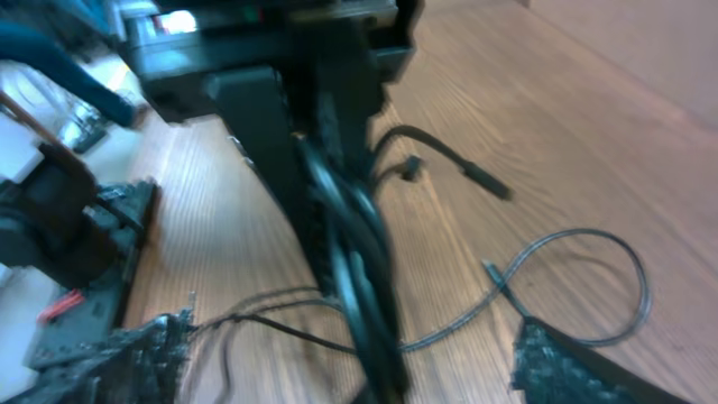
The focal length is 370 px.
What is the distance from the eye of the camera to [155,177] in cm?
52.7

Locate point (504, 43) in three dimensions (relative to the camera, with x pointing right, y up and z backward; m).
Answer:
(0.286, 0.303, -0.698)

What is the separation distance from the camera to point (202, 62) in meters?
0.105

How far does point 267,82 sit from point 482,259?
32.6 centimetres

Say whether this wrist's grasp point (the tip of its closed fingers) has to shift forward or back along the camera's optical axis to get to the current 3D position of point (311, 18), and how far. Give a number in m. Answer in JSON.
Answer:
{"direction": "forward", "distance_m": 0.019}

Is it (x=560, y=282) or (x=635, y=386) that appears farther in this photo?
(x=560, y=282)

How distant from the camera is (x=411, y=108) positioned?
57.8cm

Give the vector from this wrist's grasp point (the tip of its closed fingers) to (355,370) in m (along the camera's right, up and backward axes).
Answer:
(-0.001, -0.113, -0.219)

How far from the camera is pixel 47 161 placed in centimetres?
30.1

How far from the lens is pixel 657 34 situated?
1.721 ft

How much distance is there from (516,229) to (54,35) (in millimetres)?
3760

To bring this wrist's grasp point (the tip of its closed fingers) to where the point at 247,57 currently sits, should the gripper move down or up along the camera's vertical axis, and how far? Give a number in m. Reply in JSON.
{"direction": "up", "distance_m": 0.077}

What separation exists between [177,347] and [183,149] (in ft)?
1.790

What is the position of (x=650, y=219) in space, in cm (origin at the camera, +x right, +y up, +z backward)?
(31.6, -2.1, -38.7)

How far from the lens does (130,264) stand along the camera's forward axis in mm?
400

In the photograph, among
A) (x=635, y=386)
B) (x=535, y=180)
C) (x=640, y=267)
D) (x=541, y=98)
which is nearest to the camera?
(x=635, y=386)

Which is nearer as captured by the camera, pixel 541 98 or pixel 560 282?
pixel 560 282

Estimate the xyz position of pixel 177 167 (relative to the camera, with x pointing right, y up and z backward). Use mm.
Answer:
(-265, 48, -539)

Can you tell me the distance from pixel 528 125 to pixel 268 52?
0.495m

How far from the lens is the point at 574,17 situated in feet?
2.222

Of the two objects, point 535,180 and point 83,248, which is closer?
point 83,248

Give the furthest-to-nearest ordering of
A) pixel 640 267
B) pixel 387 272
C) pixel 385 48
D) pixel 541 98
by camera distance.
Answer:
pixel 541 98
pixel 640 267
pixel 385 48
pixel 387 272

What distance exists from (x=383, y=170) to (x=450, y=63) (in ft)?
1.011

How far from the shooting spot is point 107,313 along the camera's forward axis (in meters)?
0.354

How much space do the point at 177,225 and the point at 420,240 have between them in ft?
0.985

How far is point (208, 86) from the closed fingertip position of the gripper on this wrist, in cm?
8.5

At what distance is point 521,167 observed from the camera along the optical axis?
1.512 ft
